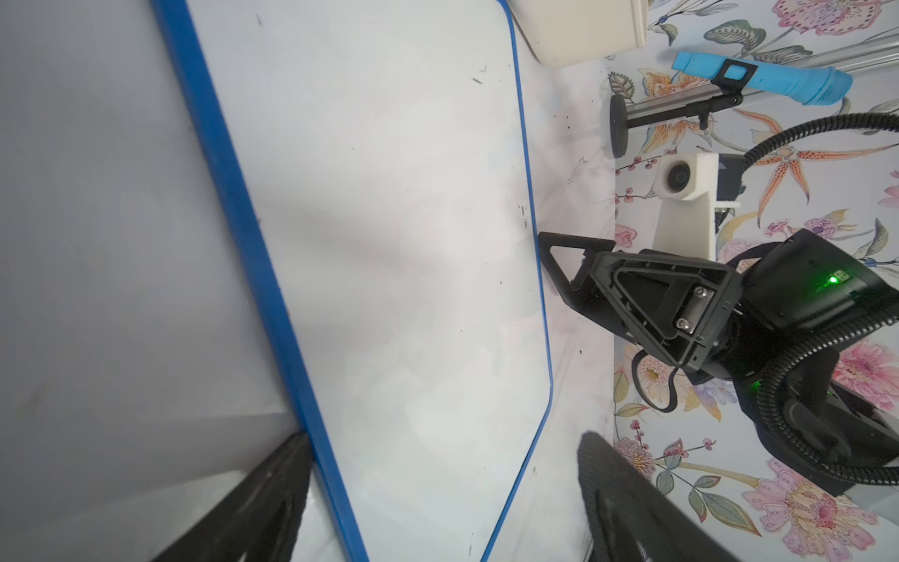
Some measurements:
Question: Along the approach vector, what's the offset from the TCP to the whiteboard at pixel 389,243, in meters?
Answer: 0.052 meters

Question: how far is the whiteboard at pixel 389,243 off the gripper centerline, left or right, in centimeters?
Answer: left: 2.2 centimeters

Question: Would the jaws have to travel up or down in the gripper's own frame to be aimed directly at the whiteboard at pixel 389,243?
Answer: up

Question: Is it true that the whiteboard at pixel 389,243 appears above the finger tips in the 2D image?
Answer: yes

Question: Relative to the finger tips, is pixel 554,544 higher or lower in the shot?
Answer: lower

